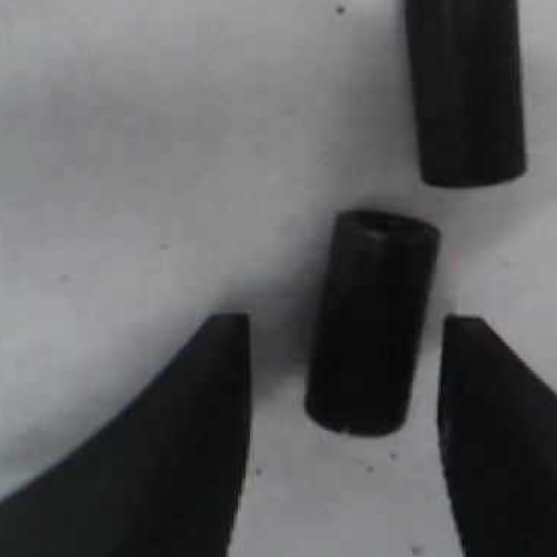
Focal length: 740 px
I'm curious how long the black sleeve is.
1.4 inches.
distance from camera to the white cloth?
4.3 inches.
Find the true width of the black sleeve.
0.7 inches.
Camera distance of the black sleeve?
4.6 inches.
